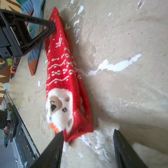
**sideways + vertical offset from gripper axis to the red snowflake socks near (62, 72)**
left by 3.8cm; up by 3.9cm

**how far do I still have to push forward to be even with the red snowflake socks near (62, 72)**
approx. 6.8cm

